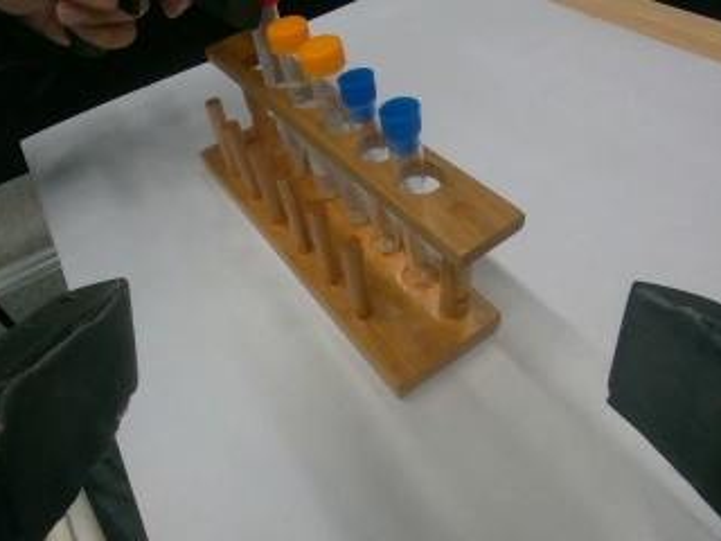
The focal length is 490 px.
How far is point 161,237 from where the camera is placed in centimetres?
33.2

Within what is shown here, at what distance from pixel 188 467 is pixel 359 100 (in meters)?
0.189

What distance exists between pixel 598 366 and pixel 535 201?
11.7cm

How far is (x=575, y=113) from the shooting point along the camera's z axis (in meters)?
0.377

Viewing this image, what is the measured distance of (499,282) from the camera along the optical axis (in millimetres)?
286

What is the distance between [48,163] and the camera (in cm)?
40.2

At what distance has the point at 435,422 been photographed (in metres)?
0.237

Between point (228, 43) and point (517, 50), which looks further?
point (517, 50)

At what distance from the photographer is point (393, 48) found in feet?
1.524

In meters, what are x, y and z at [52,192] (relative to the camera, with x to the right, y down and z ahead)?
(-0.249, -0.063, 0.376)

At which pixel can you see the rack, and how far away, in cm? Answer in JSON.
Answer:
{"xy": [454, 215], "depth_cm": 20.4}

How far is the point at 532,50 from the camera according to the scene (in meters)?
0.438

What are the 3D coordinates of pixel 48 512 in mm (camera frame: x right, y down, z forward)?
(-40, 31, 60)

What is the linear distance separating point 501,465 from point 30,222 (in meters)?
1.515

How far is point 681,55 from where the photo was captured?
0.413m

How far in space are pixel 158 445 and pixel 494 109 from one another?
33.2 centimetres

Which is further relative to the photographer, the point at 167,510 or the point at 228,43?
the point at 228,43

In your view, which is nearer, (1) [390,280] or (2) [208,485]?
(2) [208,485]
